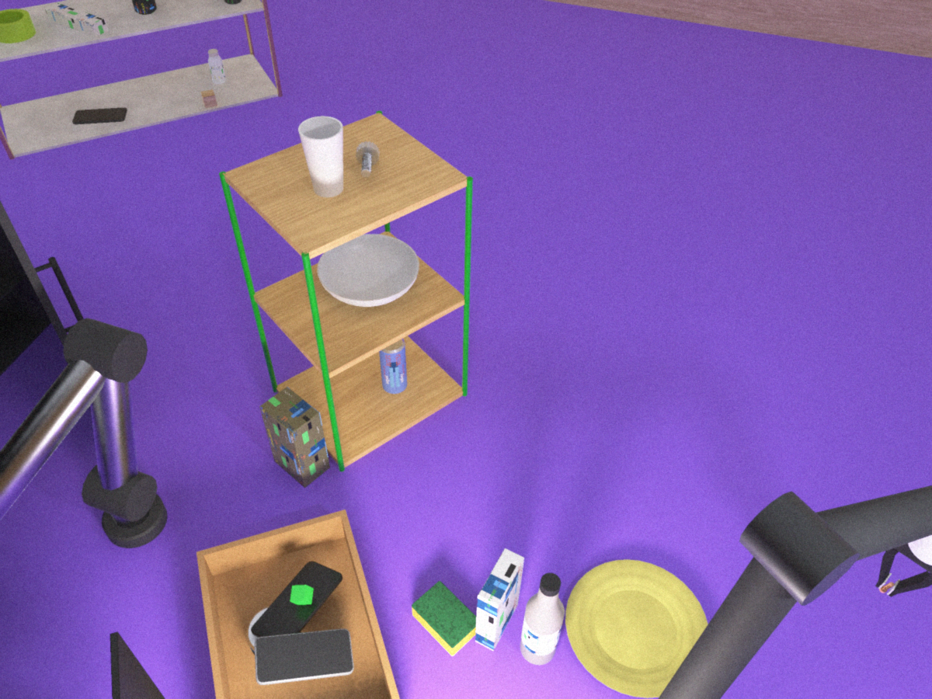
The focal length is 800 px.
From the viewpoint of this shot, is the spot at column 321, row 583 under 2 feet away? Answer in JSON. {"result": false}
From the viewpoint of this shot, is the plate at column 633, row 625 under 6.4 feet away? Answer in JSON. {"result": true}
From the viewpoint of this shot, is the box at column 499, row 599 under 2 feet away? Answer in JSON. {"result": false}
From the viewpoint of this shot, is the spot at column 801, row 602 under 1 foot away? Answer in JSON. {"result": false}
